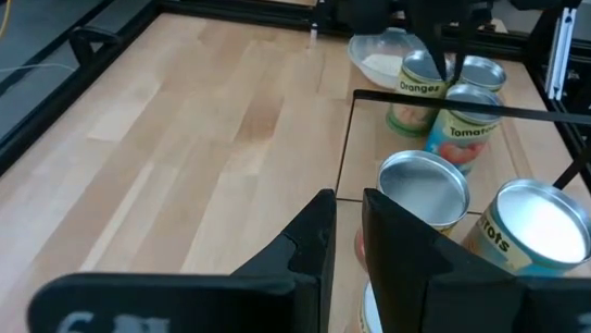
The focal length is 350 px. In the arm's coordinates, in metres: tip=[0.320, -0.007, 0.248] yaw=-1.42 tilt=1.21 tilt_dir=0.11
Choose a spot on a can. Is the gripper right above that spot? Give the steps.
Can: at (533, 235)
Going straight down, the gripper lands: below the picture
Gap right in the picture ~ 0.150 m
Gap up in the picture ~ 0.066 m
Picture right, in the arm's axes = (cos(yaw), sin(yaw)) = (cos(-1.42), sin(-1.42)) = (0.150, -0.989)
Picture up, in the arm's axes = (-sin(yaw), cos(yaw)) = (0.989, 0.150)
Move = gap right * picture right + gap up * picture up = 0.150 * (0.150, -0.989) + 0.066 * (0.989, 0.150) = (0.088, -0.138) m
New position = tip + move = (0.320, -0.007) + (0.088, -0.138) = (0.408, -0.145) m
Length of the move = sqrt(0.088**2 + (-0.138)**2) = 0.164 m
Lined up (within 0.02 m)? 0.164 >= 0.02, so no
